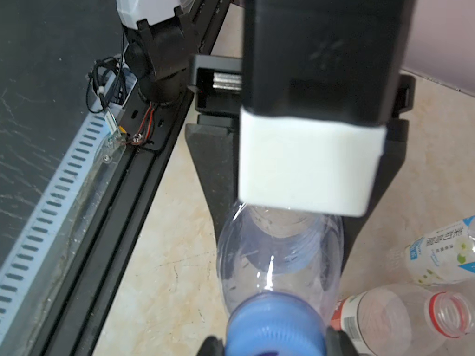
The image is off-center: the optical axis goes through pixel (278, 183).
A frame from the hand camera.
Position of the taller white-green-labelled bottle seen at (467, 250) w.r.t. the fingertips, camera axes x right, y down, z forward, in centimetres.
(21.0, 2.7, 24.2)

